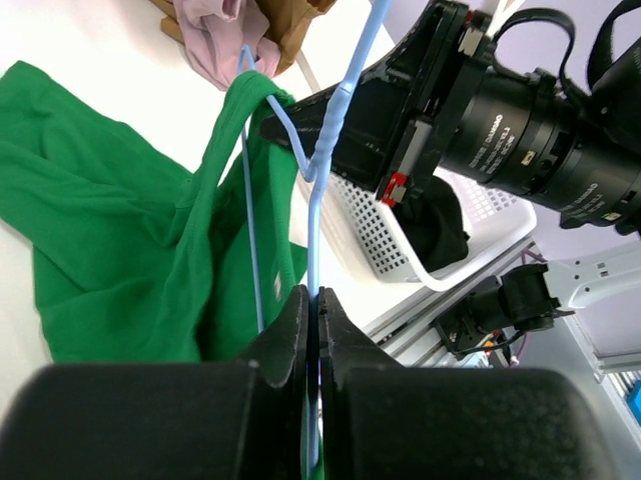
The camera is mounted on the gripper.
depth from camera for pixel (296, 77)
approximately 24.5 inches
Identify whichever of pixel (497, 462) and pixel (278, 330) lies farther from the camera.
pixel (278, 330)
i need the depth for pixel (386, 96)
approximately 8.0 inches
